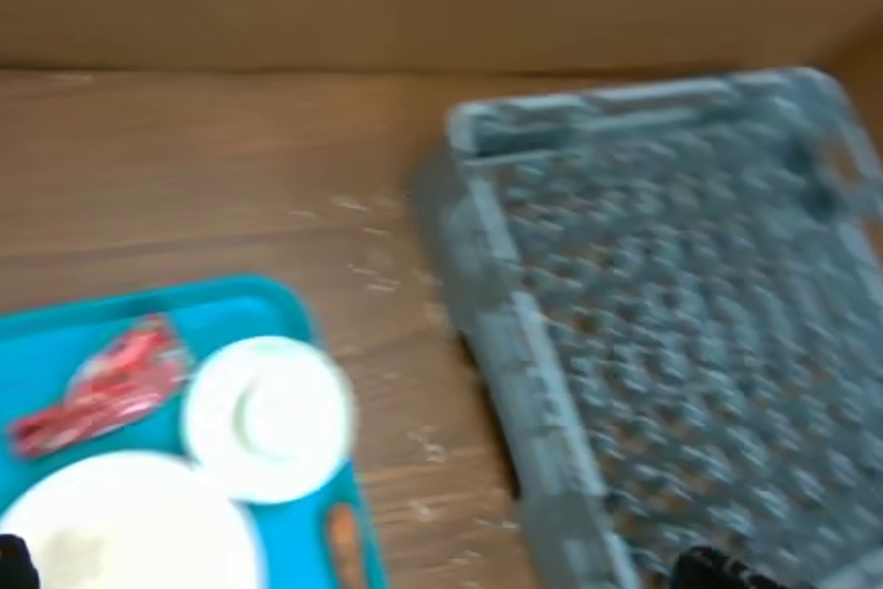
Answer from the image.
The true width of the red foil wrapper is 4.9 cm.
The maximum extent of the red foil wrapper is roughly 12.9 cm.
